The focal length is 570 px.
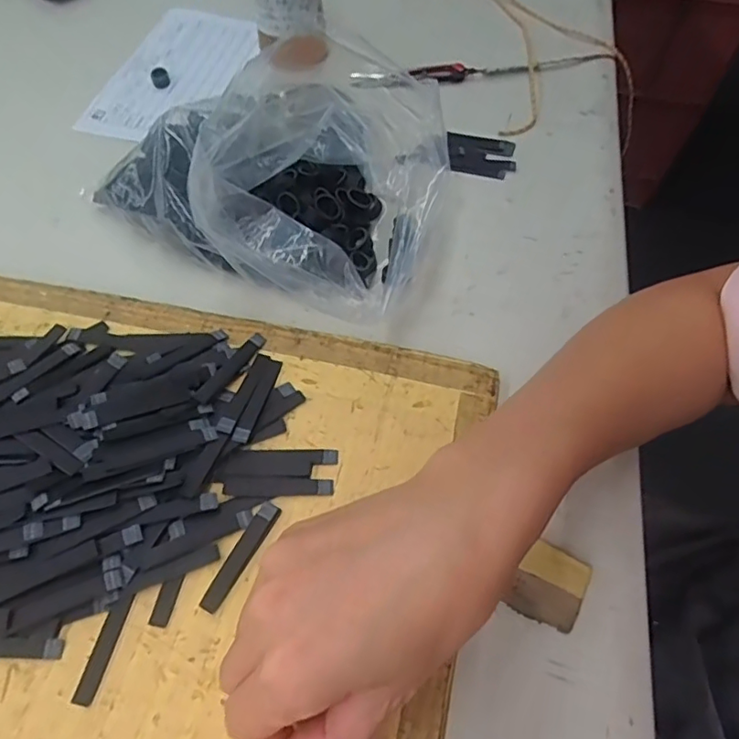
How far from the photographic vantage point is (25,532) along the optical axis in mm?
295

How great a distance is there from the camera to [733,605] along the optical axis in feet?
1.229

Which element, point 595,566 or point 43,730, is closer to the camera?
point 43,730

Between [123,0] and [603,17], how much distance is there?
0.533 meters

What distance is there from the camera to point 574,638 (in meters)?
0.291

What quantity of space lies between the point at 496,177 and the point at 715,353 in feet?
0.802

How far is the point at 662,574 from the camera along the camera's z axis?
43.6 cm

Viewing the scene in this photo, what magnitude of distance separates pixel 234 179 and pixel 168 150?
0.067 meters

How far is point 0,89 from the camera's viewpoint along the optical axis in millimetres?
657

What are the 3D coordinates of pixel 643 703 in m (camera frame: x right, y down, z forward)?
(0.131, 0.159, 0.273)

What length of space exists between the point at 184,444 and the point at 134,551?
2.39 inches

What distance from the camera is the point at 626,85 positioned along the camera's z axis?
59.5cm

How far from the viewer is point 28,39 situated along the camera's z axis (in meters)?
0.639

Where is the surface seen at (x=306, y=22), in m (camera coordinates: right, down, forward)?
(-0.056, -0.313, 0.517)

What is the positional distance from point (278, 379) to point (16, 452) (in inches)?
5.88

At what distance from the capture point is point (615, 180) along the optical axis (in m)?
0.454

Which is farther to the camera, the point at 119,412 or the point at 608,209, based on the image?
the point at 608,209

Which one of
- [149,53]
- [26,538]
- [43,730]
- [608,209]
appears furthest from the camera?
[149,53]

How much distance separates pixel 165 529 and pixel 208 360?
103 mm

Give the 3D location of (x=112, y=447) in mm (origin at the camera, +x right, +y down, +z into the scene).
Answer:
(-142, 43, 317)

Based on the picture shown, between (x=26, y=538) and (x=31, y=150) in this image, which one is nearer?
(x=26, y=538)

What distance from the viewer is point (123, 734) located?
10.27 inches

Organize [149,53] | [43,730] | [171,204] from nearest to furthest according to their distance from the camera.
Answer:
[43,730] → [171,204] → [149,53]
